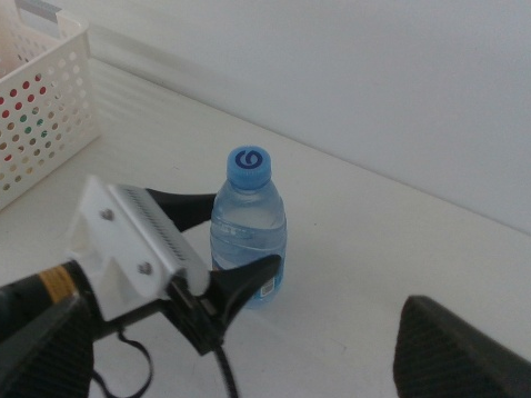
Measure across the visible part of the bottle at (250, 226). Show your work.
Physical size: about 5.8 cm
Endpoints: (211, 226), (286, 226)
Size in pixels = 286 - 211 = 75 px
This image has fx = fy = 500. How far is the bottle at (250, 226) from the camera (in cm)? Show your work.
Distance = focal length * physical size / size in pixels = 500 * 5.8 / 75 = 38.7 cm
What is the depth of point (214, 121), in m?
0.639
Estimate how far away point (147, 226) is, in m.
0.277
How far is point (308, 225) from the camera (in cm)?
52.5
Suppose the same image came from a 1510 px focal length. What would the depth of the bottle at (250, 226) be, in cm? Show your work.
Distance = focal length * physical size / size in pixels = 1510 * 5.8 / 75 = 116.8 cm
